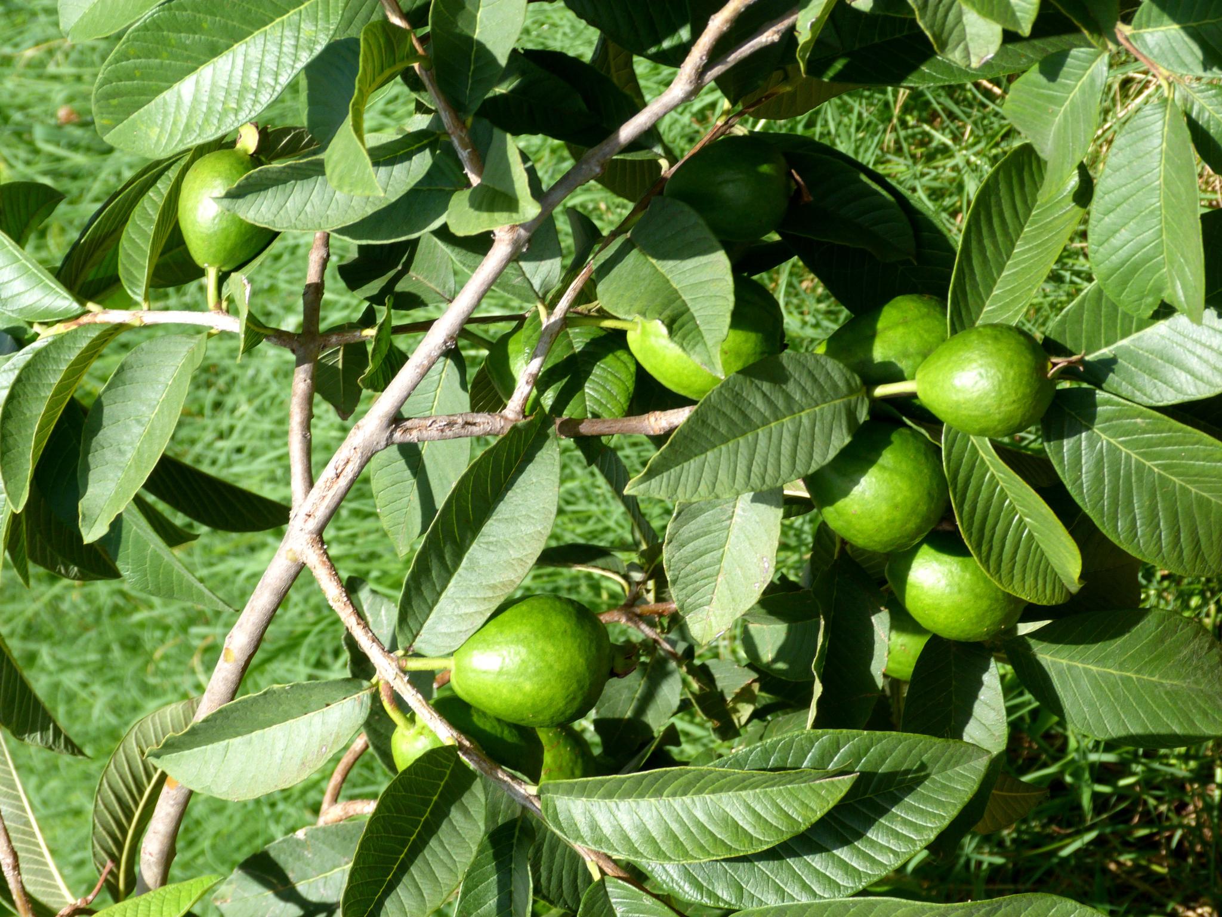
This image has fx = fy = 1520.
I need to know: is the green leaf located at (851, 828) nearer the camera than the thin twig located at (306, 374) is? (Y/N) Y.
Tell me if the green guava fruit located at (536, 663) is beyond 30 cm from the camera. (Y/N) Y.
Depth reading at pixel (1116, 392), in centimetres? 48.0 cm.
what is distance of the round green fruit located at (734, 350) to the camera
Measure in centimetres. 50.2 cm.
Pixel (429, 605) — depth, in centimetres? 50.3 cm.
How far is pixel (1083, 394) from where the picture was taken, in centimetres? 47.8 cm.
